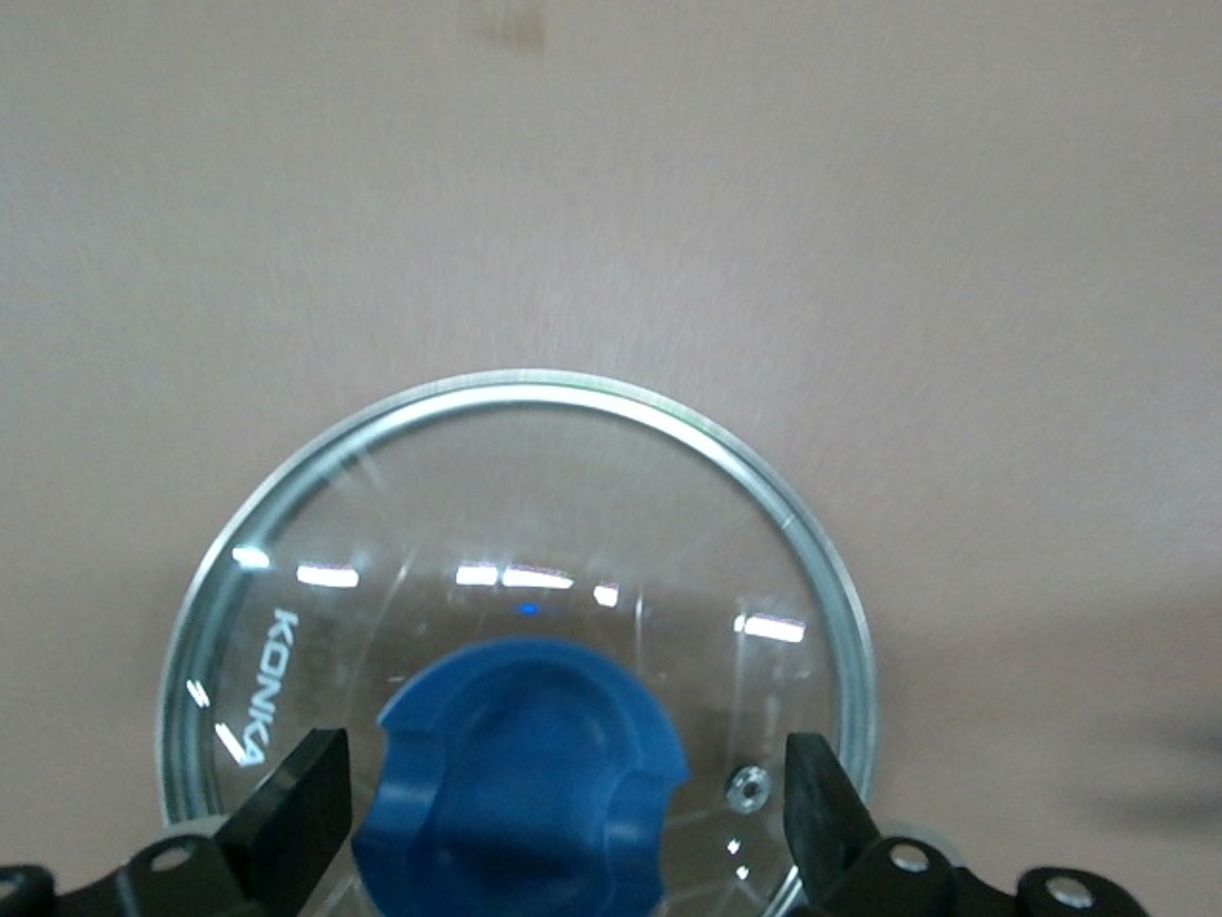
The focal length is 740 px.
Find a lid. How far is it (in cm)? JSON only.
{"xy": [482, 507], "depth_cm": 18.4}
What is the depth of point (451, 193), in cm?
18.7
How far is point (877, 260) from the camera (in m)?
0.195
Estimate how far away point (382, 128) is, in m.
0.186
